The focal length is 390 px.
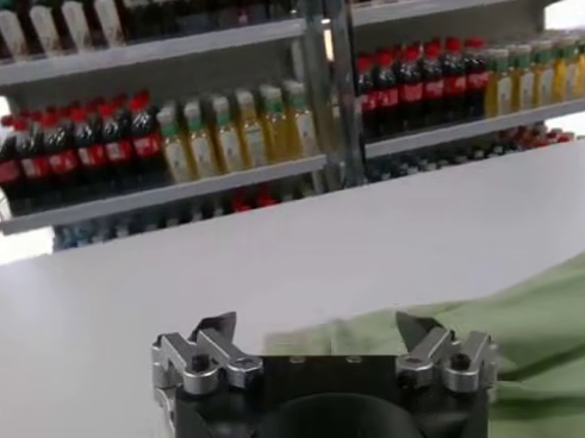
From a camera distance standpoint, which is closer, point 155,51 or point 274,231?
point 274,231

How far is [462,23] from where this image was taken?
142.8cm

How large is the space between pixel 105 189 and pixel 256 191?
17.77 inches

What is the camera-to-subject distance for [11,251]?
1635 mm

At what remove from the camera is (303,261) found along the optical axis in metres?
0.43

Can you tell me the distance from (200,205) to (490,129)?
0.96 m

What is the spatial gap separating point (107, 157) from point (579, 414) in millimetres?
1083

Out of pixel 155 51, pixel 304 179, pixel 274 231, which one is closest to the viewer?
pixel 274 231

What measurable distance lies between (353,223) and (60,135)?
860 mm

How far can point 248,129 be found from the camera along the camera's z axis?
1075 millimetres

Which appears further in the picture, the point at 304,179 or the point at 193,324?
the point at 304,179

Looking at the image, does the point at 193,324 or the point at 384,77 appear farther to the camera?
the point at 384,77

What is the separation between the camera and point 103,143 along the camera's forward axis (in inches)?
40.24

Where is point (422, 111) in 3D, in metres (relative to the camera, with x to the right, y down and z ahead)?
(0.389, -0.323, 1.168)

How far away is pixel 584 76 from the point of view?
1208mm

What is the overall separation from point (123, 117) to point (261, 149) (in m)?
0.37

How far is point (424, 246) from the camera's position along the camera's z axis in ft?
1.37

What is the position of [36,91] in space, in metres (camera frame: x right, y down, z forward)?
(-0.807, -0.403, 1.232)

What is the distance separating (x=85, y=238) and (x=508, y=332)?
1239mm

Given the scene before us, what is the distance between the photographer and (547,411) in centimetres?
21.5

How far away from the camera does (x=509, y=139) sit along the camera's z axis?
140.6cm

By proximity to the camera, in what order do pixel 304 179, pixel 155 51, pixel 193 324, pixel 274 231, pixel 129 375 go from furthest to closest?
pixel 304 179 > pixel 155 51 > pixel 274 231 > pixel 193 324 > pixel 129 375

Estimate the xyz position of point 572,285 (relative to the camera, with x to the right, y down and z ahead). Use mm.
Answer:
(219, 52, 300)
